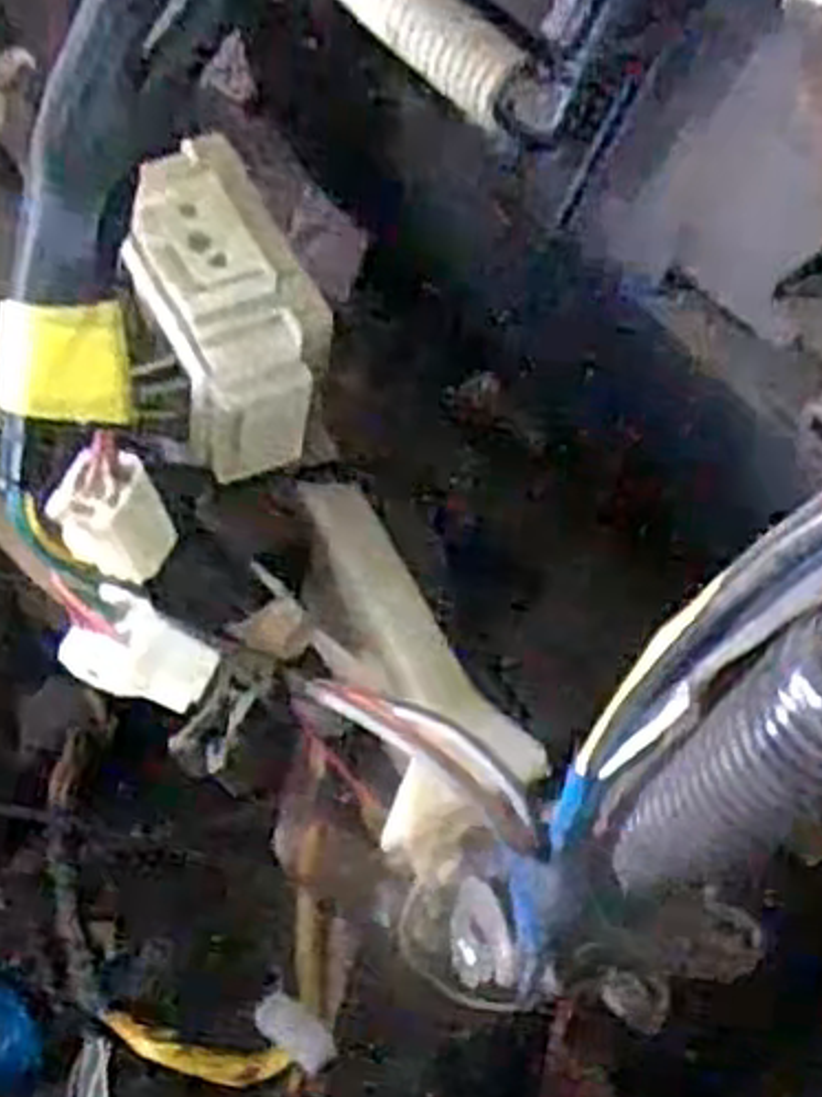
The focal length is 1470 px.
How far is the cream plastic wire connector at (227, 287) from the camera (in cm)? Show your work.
Edge pixels: (182, 142), (297, 465)
Physical size: about 7.8 cm
Apparent size = sqrt((297 - 182)^2 + (465 - 142)^2) = 343 px
Distance = focal length * physical size / apparent size = 1470 * 7.8 / 343 = 33.4 cm
